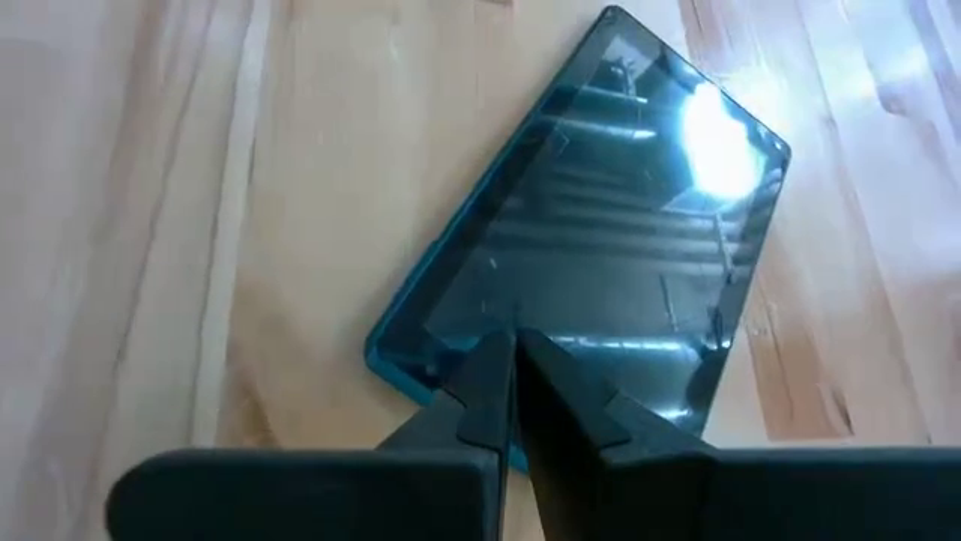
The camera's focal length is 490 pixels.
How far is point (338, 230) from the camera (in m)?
0.15
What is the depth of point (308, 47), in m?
0.17
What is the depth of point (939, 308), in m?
0.24
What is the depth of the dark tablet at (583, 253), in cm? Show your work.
Real span ≈ 11.4 cm
Edges: (482, 178), (725, 357)
Span in pixels = √((725 − 482)² + (357 − 178)²) = 302 px
Distance = focal length × real span ÷ span in pixels = 490 × 11.4 ÷ 302 = 18.5 cm
